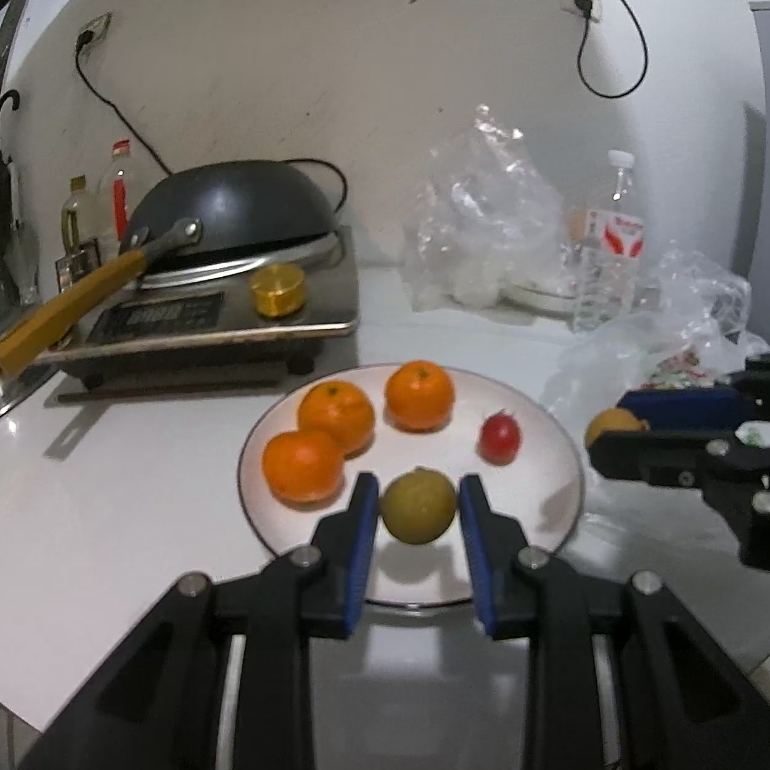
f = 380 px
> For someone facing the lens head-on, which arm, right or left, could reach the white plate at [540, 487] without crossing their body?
left
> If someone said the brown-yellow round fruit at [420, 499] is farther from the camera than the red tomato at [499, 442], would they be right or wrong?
wrong
